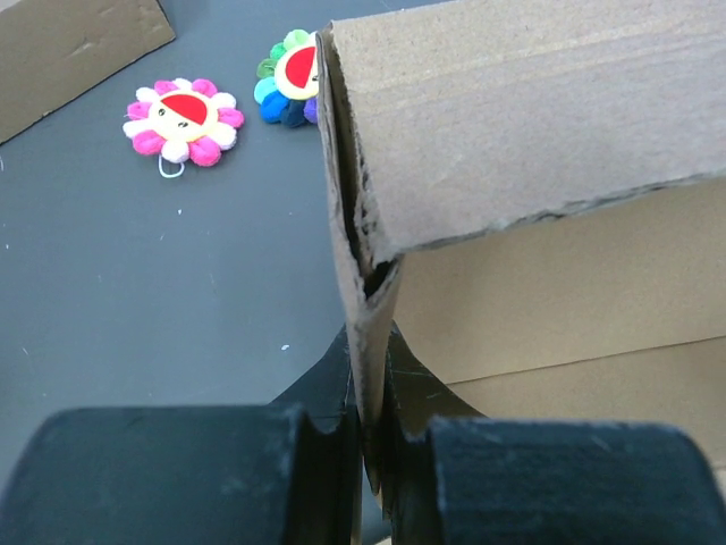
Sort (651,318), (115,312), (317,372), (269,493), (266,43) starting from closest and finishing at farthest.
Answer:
1. (269,493)
2. (317,372)
3. (651,318)
4. (115,312)
5. (266,43)

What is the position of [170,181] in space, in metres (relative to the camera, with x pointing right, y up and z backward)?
(-0.122, 0.057, -0.271)

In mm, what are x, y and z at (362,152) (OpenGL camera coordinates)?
(-1, 19, -70)

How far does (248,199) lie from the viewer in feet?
0.867

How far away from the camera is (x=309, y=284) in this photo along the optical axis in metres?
0.245

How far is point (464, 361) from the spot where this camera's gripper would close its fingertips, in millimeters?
75

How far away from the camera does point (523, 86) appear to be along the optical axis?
7.3 cm

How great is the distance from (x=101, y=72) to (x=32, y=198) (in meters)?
0.095

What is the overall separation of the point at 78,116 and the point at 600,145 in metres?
0.332

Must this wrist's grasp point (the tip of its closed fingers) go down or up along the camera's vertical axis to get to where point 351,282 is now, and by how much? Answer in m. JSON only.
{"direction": "up", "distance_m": 0.018}

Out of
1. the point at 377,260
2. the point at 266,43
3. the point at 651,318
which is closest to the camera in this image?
the point at 377,260

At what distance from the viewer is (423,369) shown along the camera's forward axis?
100 mm

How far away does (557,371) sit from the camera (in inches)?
8.59

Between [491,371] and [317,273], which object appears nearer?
[491,371]

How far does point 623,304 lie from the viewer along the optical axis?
187 millimetres

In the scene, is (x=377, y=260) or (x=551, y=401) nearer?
(x=377, y=260)

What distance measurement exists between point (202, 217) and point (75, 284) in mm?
81

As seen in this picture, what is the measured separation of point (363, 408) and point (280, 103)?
23.4cm

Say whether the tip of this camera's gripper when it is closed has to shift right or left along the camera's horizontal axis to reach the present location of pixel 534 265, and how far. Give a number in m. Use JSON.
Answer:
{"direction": "right", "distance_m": 0.061}

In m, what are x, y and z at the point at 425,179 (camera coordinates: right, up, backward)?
(0.008, 0.014, -0.065)

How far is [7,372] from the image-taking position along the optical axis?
23.7 centimetres

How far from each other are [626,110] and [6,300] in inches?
12.20

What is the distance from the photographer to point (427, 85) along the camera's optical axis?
0.075m

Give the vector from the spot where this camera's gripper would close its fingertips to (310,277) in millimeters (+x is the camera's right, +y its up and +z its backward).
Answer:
(-33, 17, -97)

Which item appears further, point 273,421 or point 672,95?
point 672,95

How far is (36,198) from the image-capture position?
0.272 meters

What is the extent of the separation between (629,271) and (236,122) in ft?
0.755
